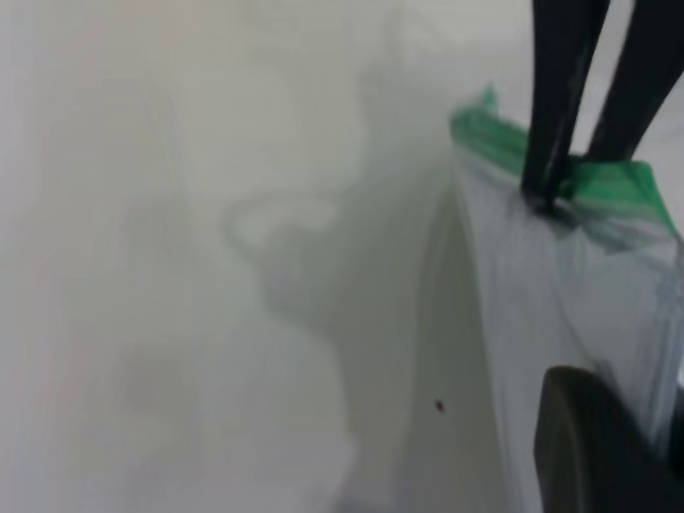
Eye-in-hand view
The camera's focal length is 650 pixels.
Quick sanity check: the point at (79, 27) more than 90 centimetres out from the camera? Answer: No.
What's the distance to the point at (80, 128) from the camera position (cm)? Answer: About 38.1 centimetres.
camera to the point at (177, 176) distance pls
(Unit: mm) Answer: About 371 millimetres.
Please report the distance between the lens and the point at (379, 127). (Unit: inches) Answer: About 16.0 inches.
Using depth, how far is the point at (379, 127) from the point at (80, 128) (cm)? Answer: About 17.6 centimetres.
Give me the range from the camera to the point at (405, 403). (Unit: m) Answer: About 0.324 metres.
